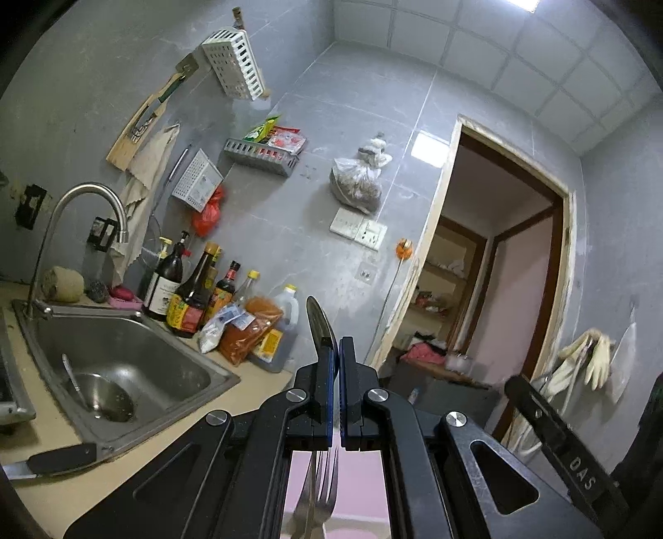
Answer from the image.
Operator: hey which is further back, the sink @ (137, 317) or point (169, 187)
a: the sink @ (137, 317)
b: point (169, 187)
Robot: b
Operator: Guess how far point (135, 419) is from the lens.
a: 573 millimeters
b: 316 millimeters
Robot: b
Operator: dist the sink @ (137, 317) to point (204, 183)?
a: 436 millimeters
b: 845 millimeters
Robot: a
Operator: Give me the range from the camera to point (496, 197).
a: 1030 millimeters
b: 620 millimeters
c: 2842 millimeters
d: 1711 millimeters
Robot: d
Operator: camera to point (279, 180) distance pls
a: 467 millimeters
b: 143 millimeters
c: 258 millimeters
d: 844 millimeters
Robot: d
